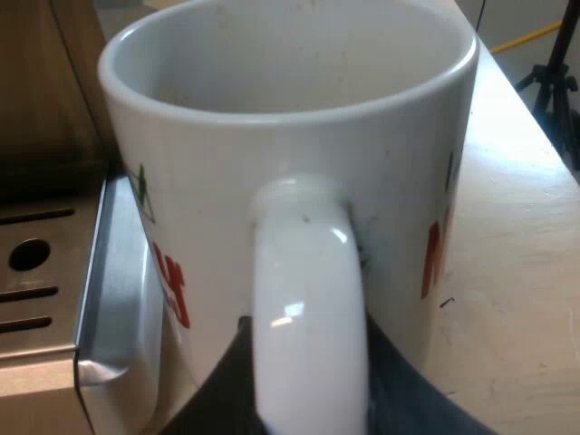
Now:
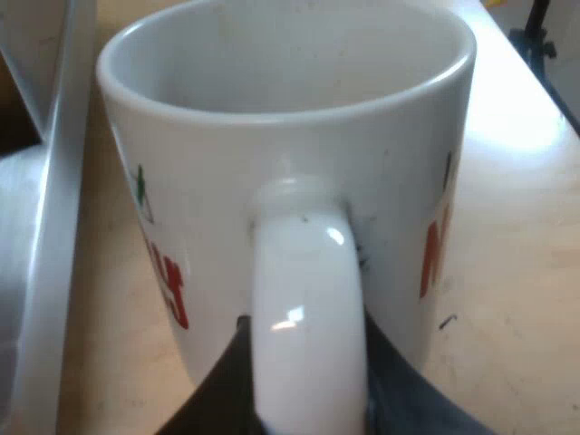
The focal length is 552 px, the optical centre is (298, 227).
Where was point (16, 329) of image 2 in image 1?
[142, 301]
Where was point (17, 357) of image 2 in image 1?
[144, 320]
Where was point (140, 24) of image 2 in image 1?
moved
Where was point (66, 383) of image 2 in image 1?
[165, 349]
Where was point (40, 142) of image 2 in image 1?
hidden
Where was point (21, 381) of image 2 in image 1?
[147, 335]
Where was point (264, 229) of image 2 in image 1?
moved
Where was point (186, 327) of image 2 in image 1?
on the gripper
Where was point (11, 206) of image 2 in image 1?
[133, 219]
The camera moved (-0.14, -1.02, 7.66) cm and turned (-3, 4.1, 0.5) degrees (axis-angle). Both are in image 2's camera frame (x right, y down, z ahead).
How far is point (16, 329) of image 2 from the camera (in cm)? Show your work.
Match in image 1: (142, 301)
Lens distortion: small
Without the rotation = (142, 301) rotated by (3, -4.1, -0.5) degrees = (100, 275)
Shift in x = 100 - 16 = 84 px
Pixels from centre = 100 - 298 = -198 px
Depth = (focal length * move right - pixels from centre * move ahead) / shift = (552 * (-0.14) - (-198) * 7.66) / 84 = (-77.28 - (-1516.68)) / 84 = 1439.4 / 84 = 17.1 cm
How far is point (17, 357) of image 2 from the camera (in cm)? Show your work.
Match in image 1: (144, 320)
Lens distortion: small
Without the rotation = (144, 320) rotated by (3, -4.1, -0.5) degrees = (103, 294)
Shift in x = 103 - 17 = 86 px
Pixels from centre = 103 - 298 = -195 px
Depth = (focal length * move right - pixels from centre * move ahead) / shift = (552 * (-0.14) - (-195) * 7.66) / 86 = (-77.28 - (-1493.7)) / 86 = 1416.42 / 86 = 16.5 cm
